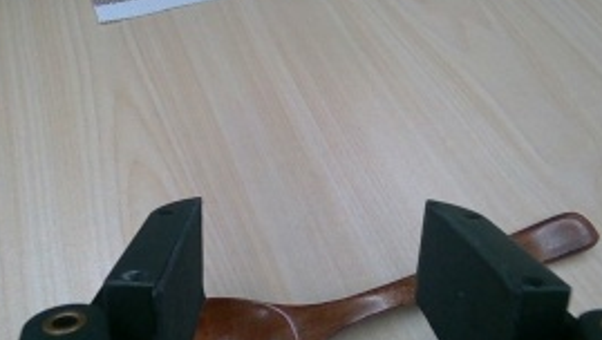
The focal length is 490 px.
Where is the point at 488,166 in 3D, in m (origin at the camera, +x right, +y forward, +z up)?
(0.077, 0.207, 0.001)

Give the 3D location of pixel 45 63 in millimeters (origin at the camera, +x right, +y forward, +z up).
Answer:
(-121, 224, 50)

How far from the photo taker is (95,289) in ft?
0.529

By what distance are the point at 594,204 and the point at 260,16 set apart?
0.570ft

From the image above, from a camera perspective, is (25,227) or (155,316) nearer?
(155,316)

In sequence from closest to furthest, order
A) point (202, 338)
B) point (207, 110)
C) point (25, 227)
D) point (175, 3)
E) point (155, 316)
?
1. point (155, 316)
2. point (202, 338)
3. point (25, 227)
4. point (207, 110)
5. point (175, 3)

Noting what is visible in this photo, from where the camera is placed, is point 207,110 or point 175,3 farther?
point 175,3

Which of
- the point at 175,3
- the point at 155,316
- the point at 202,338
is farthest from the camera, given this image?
the point at 175,3

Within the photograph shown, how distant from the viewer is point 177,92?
8.62 inches

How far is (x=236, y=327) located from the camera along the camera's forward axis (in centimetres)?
14.8

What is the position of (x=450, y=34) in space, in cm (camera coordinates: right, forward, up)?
(7.5, 25.6, 6.8)

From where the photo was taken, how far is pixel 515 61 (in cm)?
24.7

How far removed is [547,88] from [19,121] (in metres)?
0.239

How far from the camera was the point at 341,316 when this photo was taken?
0.152 m

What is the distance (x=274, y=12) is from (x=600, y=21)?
171 millimetres

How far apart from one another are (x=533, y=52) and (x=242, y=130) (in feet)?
0.497

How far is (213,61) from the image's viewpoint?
0.232m

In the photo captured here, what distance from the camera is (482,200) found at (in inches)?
7.75

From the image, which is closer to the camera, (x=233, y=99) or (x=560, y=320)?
(x=560, y=320)

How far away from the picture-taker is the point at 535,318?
2.83 inches

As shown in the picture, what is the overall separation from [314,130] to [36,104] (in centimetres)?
12.3

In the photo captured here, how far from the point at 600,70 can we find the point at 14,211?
27.0cm

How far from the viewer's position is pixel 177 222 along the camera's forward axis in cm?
9.1
